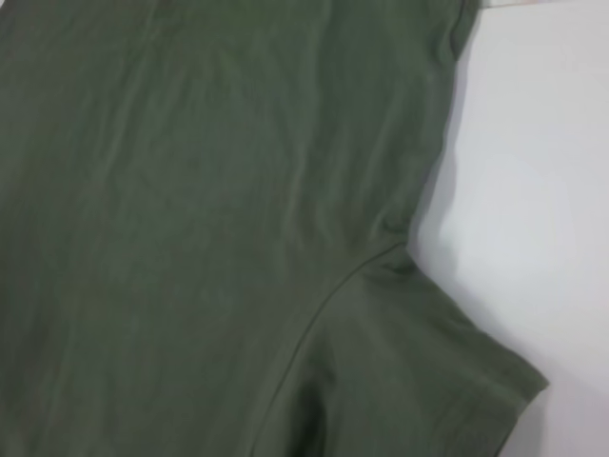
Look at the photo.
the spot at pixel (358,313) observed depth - 31.1 centimetres
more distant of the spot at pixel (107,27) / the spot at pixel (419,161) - The spot at pixel (107,27)
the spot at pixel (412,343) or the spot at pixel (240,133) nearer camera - The spot at pixel (412,343)
